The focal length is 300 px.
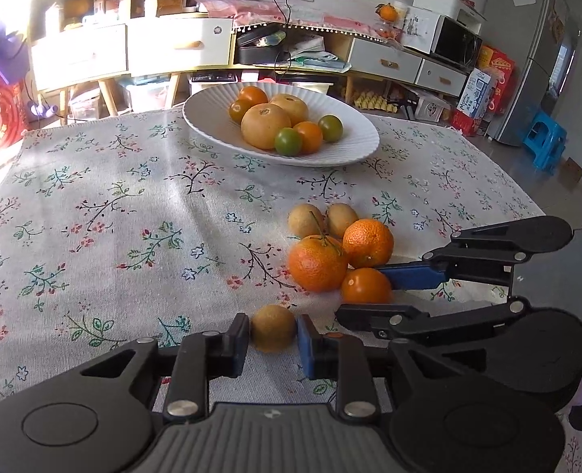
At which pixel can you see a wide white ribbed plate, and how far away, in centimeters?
[217, 115], 30.3 centimeters

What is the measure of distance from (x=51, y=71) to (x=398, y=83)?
5.607ft

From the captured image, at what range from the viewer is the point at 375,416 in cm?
5.6

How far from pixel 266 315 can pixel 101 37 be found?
1098mm

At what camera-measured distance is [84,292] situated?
14.8cm

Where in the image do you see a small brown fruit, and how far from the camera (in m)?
[273,327], 0.140 m

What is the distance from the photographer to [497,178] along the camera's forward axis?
429 mm

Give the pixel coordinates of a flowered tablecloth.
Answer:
[128,226]

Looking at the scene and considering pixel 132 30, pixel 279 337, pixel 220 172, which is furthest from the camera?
pixel 132 30

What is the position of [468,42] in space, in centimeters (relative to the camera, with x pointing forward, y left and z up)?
(125.1, -105.0, 114.3)

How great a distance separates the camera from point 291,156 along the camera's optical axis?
27.6 centimetres

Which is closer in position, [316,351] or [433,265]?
[316,351]

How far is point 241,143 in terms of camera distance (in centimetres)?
28.5

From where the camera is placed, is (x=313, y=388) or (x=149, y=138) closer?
(x=313, y=388)

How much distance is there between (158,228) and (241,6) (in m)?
1.091

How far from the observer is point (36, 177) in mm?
212

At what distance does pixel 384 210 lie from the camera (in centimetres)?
26.4

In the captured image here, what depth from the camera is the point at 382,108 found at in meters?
1.489

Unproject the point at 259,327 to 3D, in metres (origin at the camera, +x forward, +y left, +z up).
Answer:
(0.141, 0.015, -0.044)

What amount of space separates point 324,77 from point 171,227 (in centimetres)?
126.8

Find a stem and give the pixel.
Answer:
(322, 230)
